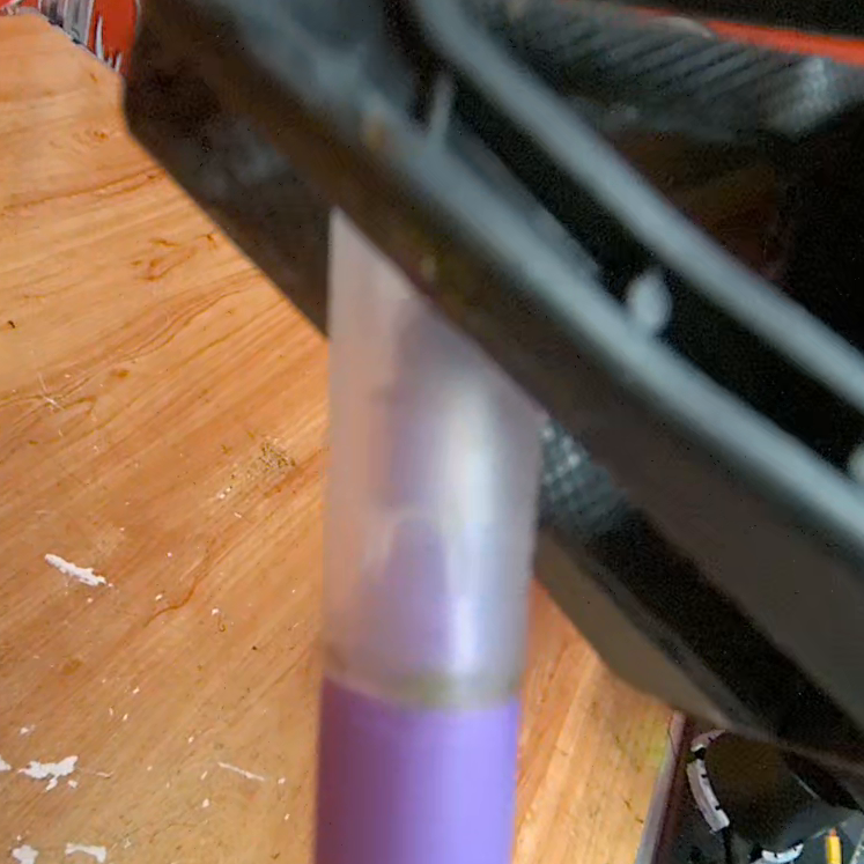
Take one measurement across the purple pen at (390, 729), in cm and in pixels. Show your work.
Actual size ≈ 1.5 cm
Edges: (319, 727), (519, 735)
Size in pixels = √((519 - 319)² + (735 - 727)²) = 200 px
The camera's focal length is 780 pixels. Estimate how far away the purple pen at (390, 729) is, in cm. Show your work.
Distance from the camera = focal length × actual size / size in pixels = 780 × 1.5 / 200 = 5.8 cm
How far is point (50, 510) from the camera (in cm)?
37.4
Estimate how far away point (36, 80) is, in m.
0.608
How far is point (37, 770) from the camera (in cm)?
30.0
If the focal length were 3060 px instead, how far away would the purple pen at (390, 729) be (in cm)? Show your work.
Distance from the camera = focal length × actual size / size in pixels = 3060 × 1.5 / 200 = 22.9 cm
